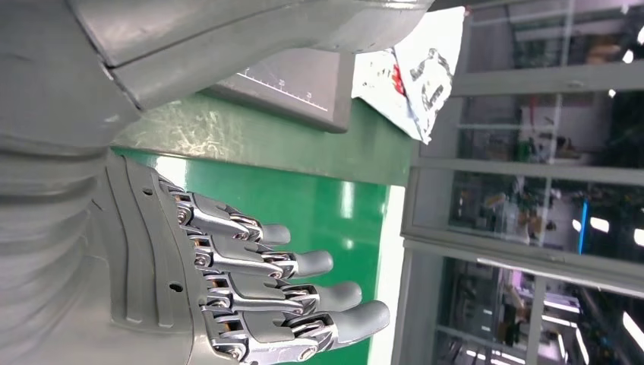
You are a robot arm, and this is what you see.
Operator: Would you say point (x=604, y=80) sits under 3 meters away from the camera? Write 1 for yes and 0 for no.
Robot: 1
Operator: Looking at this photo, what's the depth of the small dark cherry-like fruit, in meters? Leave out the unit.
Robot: Not visible
Operator: distance camera point (x=576, y=76)
Report lengths in meters. Leave out the unit.
Robot: 1.94
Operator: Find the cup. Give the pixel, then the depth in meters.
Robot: No cup in this image
Operator: Distance from camera to the white parcel: does it exceed 0.9 meters? Write 1 for yes and 0 for no.
Robot: 0
